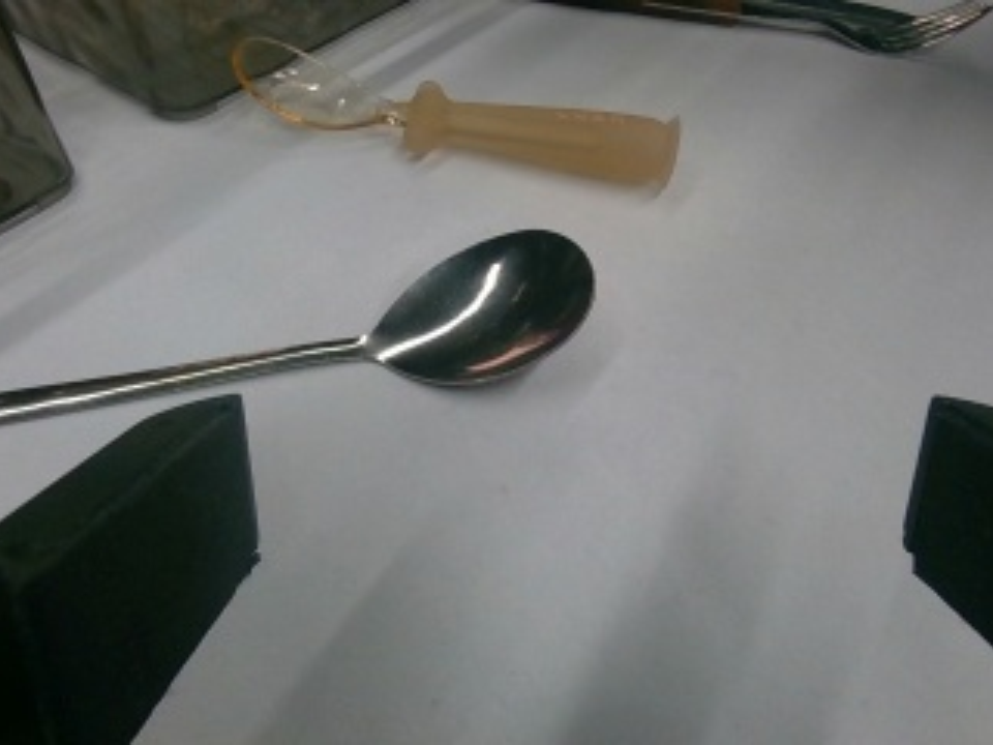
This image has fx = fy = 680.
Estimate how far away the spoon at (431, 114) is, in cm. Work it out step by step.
Physical span: about 13.1 cm
Opposite edges: (238, 76), (673, 163)
Span in the image = sqrt((673 - 238)^2 + (163 - 76)^2) = 444 px
Distance from the camera = focal length * physical span / span in the image = 680 * 13.1 / 444 = 20.1 cm
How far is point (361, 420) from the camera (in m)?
0.144
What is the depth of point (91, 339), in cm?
14.7
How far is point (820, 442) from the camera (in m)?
0.157
